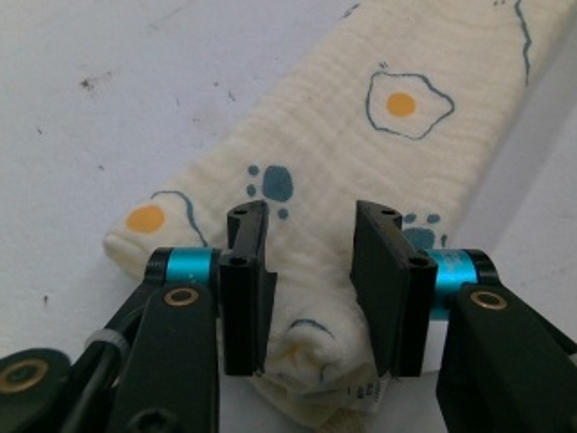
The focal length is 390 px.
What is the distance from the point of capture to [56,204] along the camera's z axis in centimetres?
12.7

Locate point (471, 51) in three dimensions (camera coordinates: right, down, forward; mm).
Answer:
(74, -67, 162)

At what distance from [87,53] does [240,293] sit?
14.7 cm

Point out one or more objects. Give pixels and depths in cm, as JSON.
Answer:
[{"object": "cloth", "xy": [341, 154], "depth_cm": 12.4}]

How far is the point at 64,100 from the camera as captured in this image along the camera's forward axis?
150 mm

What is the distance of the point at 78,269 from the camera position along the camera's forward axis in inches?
4.60

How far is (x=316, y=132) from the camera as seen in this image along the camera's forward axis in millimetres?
127

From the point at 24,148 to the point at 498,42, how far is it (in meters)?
0.191

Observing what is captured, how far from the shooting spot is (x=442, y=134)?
0.131m

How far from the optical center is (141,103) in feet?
0.492

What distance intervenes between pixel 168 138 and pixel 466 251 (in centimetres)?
10.7

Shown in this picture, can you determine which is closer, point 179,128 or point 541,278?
point 541,278

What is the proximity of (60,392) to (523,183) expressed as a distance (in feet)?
0.473

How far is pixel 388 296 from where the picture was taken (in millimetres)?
76

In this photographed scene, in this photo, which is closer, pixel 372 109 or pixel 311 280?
pixel 311 280

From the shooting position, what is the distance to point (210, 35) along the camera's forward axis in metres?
0.170

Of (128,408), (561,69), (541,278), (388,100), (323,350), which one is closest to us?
(128,408)

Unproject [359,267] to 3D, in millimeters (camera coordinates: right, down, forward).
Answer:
(17, 12, 93)
